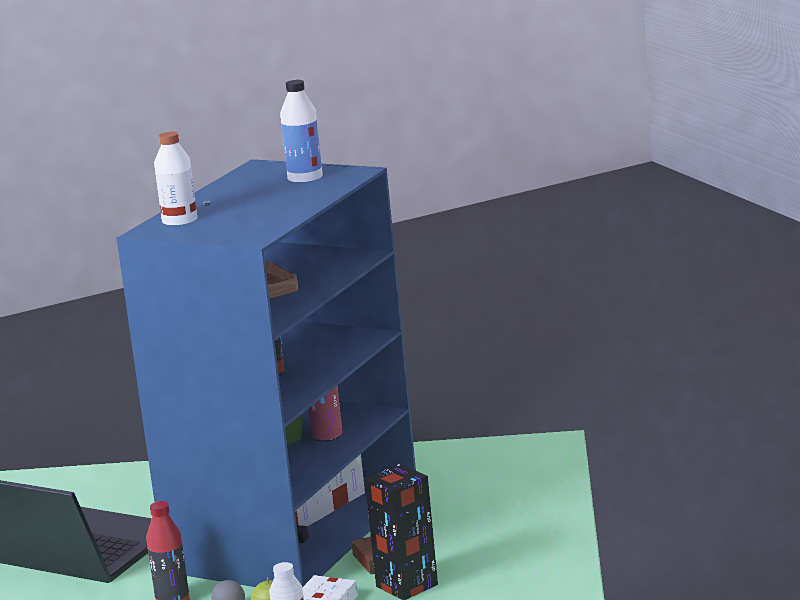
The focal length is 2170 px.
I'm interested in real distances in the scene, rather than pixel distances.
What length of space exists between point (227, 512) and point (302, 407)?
0.218 m

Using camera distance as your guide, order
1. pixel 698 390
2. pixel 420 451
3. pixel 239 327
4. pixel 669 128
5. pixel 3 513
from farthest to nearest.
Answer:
pixel 669 128
pixel 698 390
pixel 420 451
pixel 3 513
pixel 239 327

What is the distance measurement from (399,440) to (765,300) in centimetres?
298.0

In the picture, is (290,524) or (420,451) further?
(420,451)

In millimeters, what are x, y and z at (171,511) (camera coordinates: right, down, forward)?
(-374, 346, 3546)

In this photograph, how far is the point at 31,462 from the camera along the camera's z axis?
5914 mm

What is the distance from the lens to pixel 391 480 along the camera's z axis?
3.399 meters

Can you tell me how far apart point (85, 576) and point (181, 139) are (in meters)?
3.682

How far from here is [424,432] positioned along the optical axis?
19.235ft

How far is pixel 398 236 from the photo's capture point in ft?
24.398

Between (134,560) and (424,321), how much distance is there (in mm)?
3081

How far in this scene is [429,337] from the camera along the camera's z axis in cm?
652.0

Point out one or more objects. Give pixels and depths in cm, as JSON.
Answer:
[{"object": "laptop", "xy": [65, 534], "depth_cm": 354.4}, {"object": "bottle", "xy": [285, 583], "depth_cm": 329.7}]

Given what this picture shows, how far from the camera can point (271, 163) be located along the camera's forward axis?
3705 millimetres

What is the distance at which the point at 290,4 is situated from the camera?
23.552ft

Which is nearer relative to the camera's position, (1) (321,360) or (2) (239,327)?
(2) (239,327)

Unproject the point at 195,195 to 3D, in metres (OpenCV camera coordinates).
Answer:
(-0.337, -0.172, 3.570)

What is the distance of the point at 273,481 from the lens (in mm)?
3426
